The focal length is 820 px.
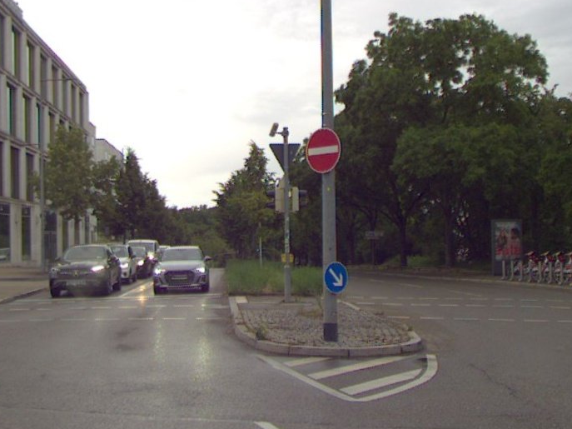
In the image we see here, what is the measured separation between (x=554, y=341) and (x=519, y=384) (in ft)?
12.3

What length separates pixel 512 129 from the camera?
42644 mm

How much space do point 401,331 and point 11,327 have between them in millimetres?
6352

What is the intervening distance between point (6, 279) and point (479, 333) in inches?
778

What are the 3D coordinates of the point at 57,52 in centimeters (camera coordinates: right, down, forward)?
(-2011, -1371, 7047)

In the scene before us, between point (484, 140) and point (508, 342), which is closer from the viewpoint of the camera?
point (508, 342)

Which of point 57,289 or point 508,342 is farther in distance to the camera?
point 57,289

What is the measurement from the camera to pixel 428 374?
9.09 meters

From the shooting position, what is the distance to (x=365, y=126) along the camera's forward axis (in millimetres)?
44218

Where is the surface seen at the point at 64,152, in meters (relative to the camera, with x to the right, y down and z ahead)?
(-11.88, -3.20, 42.94)

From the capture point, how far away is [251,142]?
46733mm

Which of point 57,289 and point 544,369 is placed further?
point 57,289

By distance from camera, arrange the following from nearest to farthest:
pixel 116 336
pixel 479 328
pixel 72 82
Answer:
1. pixel 116 336
2. pixel 479 328
3. pixel 72 82

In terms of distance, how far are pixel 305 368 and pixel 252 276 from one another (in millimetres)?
14125

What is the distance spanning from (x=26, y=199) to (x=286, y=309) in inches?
1834

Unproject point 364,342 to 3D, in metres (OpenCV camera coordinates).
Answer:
(1.01, 1.63, 11.01)

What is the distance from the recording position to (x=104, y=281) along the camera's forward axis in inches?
1018

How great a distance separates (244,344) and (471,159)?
29.5 meters

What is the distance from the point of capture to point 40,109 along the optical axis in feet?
206

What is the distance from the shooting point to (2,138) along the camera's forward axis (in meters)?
51.2

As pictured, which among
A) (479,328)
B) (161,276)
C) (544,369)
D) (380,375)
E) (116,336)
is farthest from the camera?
(161,276)

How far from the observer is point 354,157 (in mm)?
51105

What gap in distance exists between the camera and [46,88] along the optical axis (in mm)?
64768
